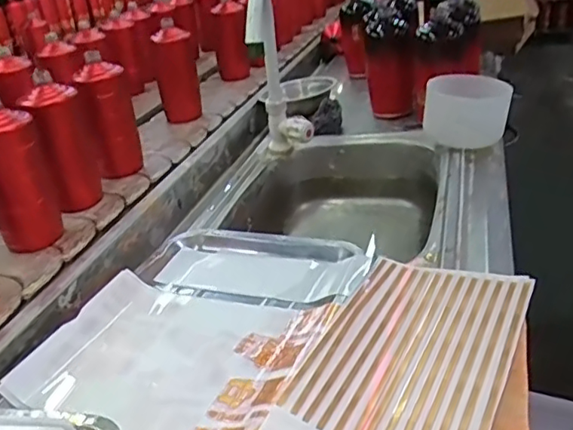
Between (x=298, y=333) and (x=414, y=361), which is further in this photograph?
(x=298, y=333)

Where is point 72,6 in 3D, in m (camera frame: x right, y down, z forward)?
(-0.879, -0.854, 2.362)

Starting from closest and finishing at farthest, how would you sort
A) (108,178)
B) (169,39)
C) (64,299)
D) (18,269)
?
(64,299), (18,269), (108,178), (169,39)

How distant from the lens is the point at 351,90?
1417 millimetres

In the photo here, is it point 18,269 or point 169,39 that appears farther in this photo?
point 169,39

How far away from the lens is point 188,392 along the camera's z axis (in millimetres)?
513

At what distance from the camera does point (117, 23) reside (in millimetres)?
1398

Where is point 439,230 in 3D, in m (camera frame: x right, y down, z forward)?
(0.182, 0.018, 0.694)

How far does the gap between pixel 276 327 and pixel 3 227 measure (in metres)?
0.416

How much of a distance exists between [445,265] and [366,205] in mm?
388

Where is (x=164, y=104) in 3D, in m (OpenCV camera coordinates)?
(-0.260, -0.236, 1.235)

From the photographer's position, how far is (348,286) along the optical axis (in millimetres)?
605

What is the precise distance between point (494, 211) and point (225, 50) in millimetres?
940

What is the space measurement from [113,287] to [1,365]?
0.452 ft

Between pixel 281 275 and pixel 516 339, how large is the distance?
0.274 meters

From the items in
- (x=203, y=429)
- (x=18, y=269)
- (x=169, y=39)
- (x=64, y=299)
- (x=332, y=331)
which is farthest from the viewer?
(x=169, y=39)

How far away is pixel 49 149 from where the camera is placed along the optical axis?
79.4 cm

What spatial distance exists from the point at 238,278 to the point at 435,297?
23.5 cm

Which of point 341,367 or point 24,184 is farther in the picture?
point 24,184

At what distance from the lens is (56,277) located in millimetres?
665

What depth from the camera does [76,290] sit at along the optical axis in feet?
2.191

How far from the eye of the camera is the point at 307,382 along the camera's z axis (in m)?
0.474

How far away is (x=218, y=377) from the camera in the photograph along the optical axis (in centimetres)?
52.6
